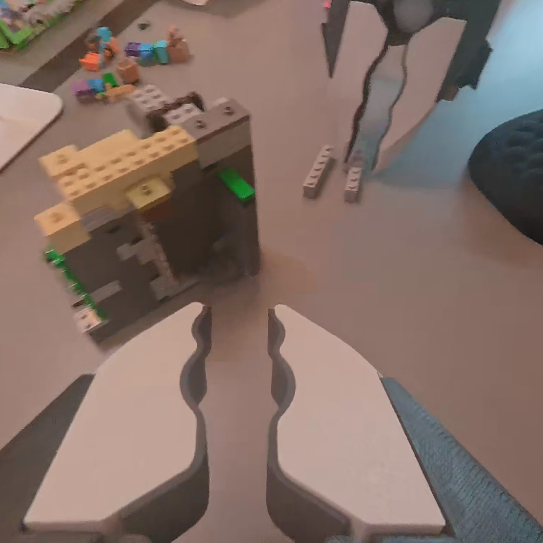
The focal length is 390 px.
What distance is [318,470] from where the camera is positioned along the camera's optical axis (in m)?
0.067

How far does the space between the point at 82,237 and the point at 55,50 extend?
15.50 inches

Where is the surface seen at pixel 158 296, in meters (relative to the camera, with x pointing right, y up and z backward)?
(-0.073, -0.019, -0.245)

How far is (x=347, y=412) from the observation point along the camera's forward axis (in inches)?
3.22

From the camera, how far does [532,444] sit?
0.638 ft

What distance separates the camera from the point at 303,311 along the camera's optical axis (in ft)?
0.813

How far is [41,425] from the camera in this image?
7.1 centimetres

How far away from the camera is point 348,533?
0.058 m

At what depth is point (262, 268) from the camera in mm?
270

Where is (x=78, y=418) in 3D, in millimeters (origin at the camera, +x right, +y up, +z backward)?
(-40, -31, -74)

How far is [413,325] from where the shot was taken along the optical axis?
0.240 meters

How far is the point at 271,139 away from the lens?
357 mm

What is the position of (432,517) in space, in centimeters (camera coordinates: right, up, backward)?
(2.6, -4.1, -6.0)
